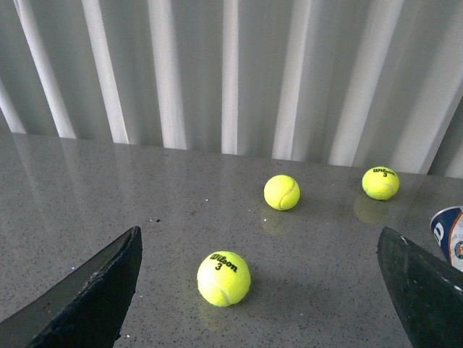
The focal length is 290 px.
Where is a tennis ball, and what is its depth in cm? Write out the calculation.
Location: (224, 277)
Edges: (214, 252), (231, 304)
Apparent span = sqrt((231 - 214)^2 + (304 - 252)^2) = 55 px
Real span ≈ 6.5 cm
Distance from the camera = focal length * real span / apparent span = 290 * 6.5 / 55 = 34.3 cm
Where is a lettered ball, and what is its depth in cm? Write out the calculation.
Location: (380, 181)
Edges: (380, 167), (380, 199)
Apparent span = 199 - 167 = 32 px
Real span ≈ 6.7 cm
Distance from the camera = focal length * real span / apparent span = 290 * 6.7 / 32 = 60.7 cm
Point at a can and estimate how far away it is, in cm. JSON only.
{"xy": [445, 225], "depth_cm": 40.3}
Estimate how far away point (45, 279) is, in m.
0.396
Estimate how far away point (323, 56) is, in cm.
59.5
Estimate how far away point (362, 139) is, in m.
0.676
